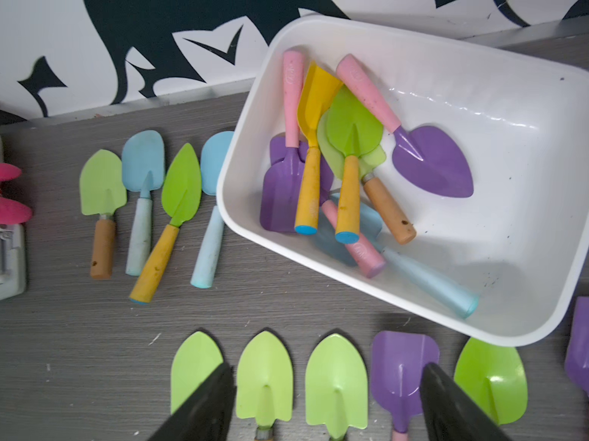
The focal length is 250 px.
which way sideways does the pink handle seen at (372, 95) need to go in the picture to line up with the gripper? Answer: Left
is the green shovel seen at (353, 126) close enough for the fingertips if they can only reach 60 centimeters? (Y/N) Answer: Y
